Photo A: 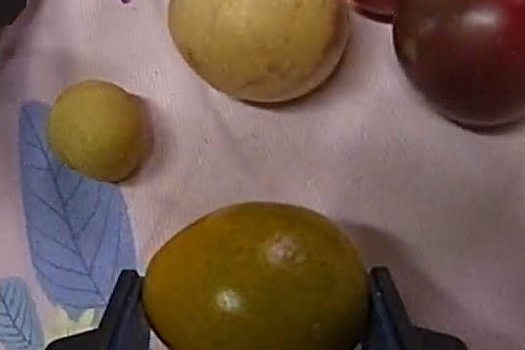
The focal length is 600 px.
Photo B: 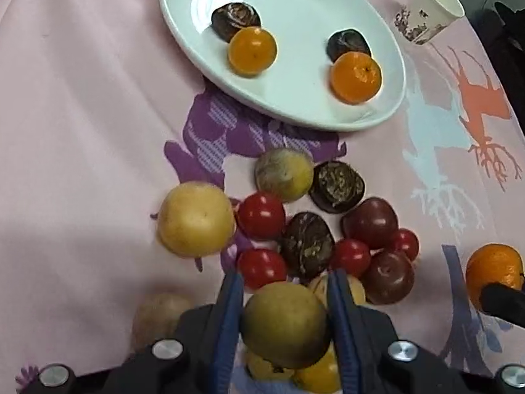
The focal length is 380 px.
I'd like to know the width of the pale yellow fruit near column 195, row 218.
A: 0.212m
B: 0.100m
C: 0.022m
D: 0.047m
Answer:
D
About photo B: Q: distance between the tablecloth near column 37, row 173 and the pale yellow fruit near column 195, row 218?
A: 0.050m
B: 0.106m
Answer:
B
